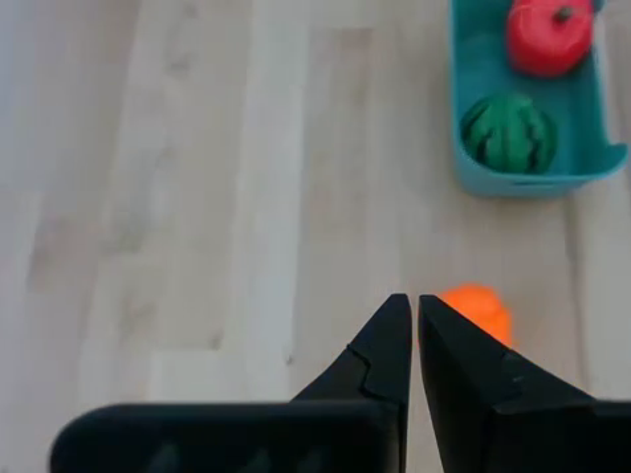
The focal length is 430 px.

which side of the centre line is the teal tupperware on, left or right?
right

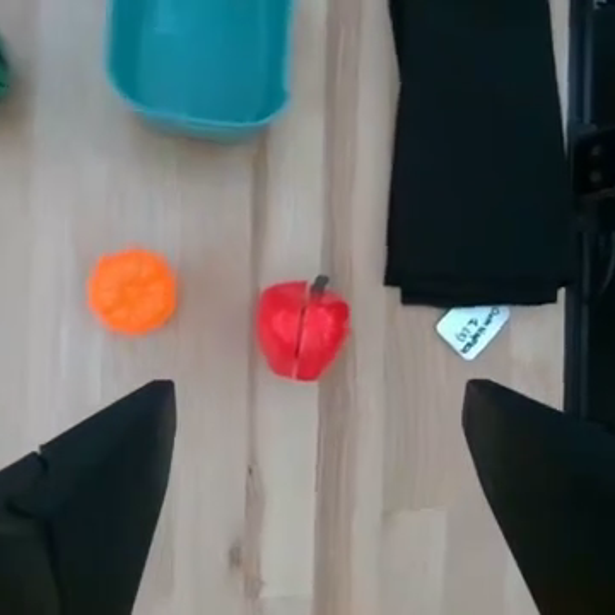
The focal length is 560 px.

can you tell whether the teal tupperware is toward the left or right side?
left

